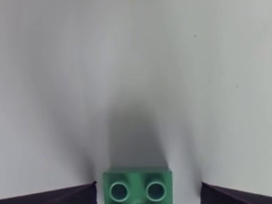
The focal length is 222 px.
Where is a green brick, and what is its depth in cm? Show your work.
Position in the image: (138, 202)
Edge pixels: (104, 201), (172, 201)
Apparent size = 172 − 104 = 68 px
True size ≈ 3.2 cm
Distance from the camera = focal length × true size / apparent size = 222 × 3.2 / 68 = 10.4 cm
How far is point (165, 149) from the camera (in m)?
0.118
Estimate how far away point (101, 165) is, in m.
0.117
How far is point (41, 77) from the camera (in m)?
0.118
